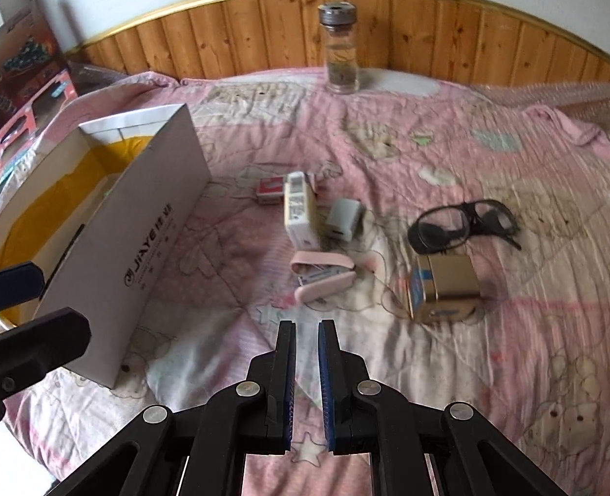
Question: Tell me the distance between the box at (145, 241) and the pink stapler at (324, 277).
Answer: 18 centimetres

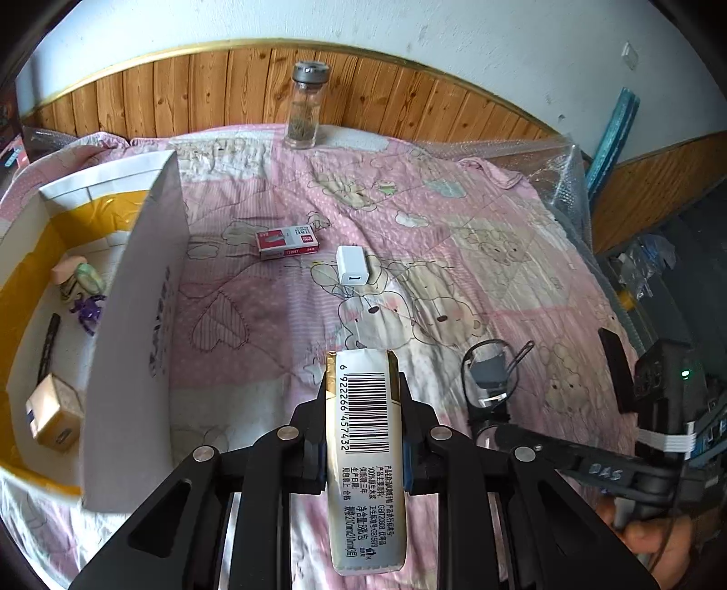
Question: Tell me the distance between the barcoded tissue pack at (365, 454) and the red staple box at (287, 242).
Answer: 27 centimetres

